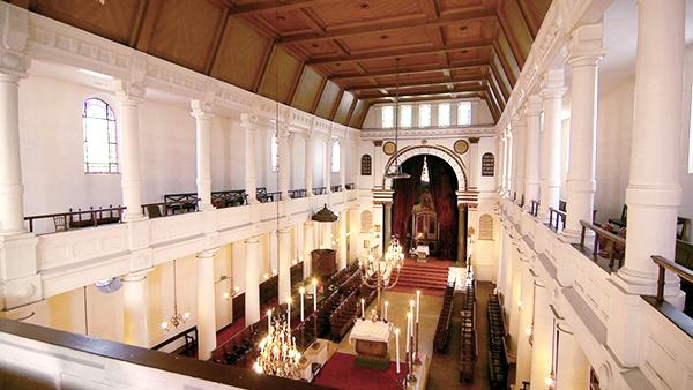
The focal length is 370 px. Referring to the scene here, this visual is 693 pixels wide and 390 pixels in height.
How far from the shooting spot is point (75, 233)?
644 cm

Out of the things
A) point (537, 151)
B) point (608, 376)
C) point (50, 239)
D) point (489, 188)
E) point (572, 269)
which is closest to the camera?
point (608, 376)

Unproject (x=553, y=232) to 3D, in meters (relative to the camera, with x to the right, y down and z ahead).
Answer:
(3.28, 0.59, 5.88)

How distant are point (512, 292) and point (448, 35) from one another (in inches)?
315

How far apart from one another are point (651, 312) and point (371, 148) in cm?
1874

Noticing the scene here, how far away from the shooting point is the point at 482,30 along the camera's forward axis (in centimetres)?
1058

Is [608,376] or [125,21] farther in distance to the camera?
[125,21]

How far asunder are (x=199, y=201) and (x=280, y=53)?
5132mm

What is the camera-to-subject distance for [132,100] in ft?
24.7

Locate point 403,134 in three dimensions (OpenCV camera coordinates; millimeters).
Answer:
(3143, -3333, 20406)

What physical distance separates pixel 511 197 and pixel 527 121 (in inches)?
143

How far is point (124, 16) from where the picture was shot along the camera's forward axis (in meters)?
6.91

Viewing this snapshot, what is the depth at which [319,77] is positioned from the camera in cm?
1441

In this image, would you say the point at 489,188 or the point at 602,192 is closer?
the point at 602,192

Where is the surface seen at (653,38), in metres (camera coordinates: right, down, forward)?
(2.40, -1.23, 2.91)

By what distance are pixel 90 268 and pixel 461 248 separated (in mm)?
17142

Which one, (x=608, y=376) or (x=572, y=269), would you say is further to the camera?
(x=572, y=269)

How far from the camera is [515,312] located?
1063 cm

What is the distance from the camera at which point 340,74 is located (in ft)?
48.4

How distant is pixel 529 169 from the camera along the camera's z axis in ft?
27.3

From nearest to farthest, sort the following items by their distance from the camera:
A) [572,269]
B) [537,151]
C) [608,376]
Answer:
[608,376] → [572,269] → [537,151]

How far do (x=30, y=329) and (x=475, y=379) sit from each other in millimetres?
10413

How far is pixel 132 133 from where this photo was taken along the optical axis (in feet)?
24.9
